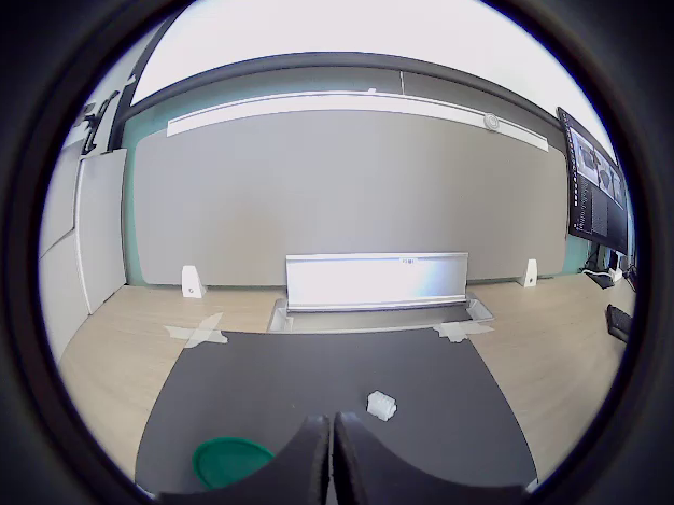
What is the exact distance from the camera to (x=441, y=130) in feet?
1.39

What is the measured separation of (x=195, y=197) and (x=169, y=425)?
0.37 metres

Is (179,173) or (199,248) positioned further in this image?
(199,248)

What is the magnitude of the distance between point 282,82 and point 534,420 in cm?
63.7

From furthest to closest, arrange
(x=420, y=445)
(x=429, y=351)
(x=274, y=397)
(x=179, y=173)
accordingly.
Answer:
(x=179, y=173) → (x=429, y=351) → (x=274, y=397) → (x=420, y=445)

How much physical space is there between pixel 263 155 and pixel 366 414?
0.38m

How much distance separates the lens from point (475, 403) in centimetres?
24.5

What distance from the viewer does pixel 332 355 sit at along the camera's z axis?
0.35 m

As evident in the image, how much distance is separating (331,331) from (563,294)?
20.21 inches

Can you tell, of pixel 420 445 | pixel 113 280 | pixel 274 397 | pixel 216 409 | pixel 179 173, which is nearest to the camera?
pixel 420 445

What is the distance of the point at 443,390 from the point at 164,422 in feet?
1.01

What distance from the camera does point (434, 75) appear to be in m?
0.38

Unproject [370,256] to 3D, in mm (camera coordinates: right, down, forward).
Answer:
(53, 7, 485)

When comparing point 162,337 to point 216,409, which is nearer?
point 216,409

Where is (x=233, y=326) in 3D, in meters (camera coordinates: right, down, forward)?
(-0.151, 0.106, 0.409)

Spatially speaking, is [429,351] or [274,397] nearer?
[274,397]

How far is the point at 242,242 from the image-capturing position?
0.48m

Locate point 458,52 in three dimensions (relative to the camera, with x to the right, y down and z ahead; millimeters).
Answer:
(206, -353, 336)

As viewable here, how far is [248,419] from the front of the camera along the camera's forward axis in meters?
0.24

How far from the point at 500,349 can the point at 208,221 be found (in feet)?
1.60

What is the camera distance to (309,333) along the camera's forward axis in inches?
15.76

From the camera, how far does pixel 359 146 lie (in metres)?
0.43

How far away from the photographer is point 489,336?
14.45 inches
